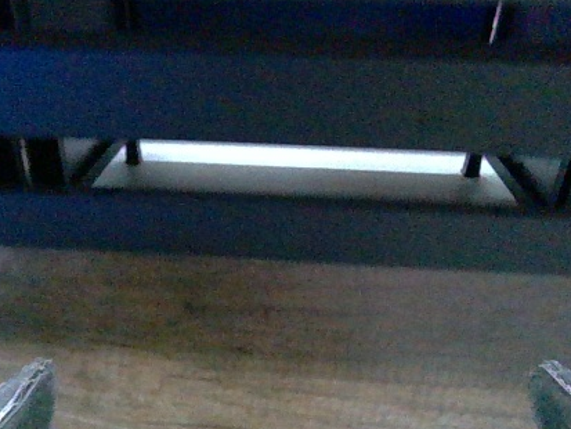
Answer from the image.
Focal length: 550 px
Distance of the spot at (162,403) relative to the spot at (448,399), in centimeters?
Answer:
14.2 centimeters
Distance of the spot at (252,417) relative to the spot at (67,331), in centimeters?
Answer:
10.3 centimeters
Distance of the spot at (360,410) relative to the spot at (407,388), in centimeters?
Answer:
2.6 centimeters
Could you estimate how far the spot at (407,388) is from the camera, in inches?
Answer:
10.4 inches
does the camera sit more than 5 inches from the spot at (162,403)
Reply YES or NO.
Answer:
YES
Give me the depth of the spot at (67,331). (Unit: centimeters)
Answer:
26.2 centimeters
